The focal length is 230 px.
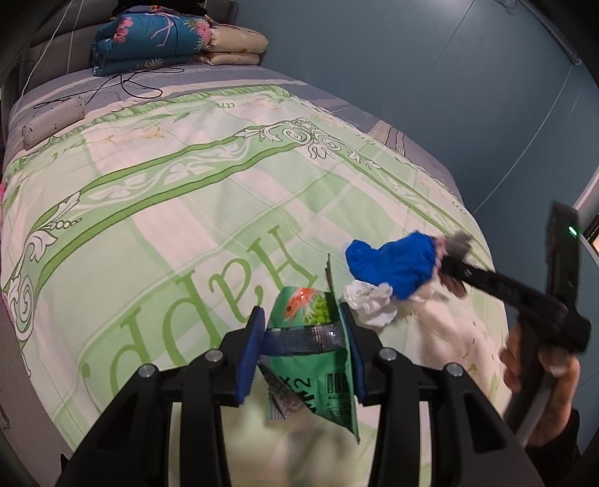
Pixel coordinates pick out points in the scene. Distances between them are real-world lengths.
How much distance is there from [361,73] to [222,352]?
1796 mm

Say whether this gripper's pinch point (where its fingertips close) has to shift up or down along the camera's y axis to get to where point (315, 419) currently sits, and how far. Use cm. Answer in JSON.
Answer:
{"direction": "down", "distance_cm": 9.0}

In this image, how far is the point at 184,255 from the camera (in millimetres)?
186

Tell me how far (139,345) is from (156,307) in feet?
0.107

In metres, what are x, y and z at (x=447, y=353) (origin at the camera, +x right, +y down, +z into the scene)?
(0.184, 0.124, 0.226)

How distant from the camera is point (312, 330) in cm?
10.0

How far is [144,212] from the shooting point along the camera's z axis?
0.631ft

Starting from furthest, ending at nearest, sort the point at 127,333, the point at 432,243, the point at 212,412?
1. the point at 432,243
2. the point at 127,333
3. the point at 212,412

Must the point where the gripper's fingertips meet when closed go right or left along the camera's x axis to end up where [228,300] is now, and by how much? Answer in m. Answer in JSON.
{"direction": "left", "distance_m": 0.058}

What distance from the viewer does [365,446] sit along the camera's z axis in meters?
0.131

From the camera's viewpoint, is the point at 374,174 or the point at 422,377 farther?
the point at 374,174

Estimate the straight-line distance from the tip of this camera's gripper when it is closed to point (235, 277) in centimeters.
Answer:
8.9

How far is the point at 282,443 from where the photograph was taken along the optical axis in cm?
12.3

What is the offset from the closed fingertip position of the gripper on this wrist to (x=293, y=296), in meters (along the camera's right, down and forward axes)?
(-0.003, -0.013, -0.013)

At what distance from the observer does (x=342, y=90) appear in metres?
1.354

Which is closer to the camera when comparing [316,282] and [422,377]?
[422,377]

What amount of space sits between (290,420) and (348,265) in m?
0.178

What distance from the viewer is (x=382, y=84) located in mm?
1203

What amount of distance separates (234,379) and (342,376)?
0.147ft

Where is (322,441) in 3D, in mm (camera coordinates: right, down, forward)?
(17, 141, 130)

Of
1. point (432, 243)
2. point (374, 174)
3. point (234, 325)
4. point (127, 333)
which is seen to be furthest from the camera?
point (374, 174)

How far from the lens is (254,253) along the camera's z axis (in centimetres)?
22.4

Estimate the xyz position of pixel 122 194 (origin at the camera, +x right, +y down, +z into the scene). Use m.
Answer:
(-0.197, -0.067, 0.193)

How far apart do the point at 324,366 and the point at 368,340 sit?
22mm

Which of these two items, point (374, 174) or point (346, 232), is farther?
point (374, 174)

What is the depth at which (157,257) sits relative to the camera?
0.170 metres

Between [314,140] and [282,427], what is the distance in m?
0.509
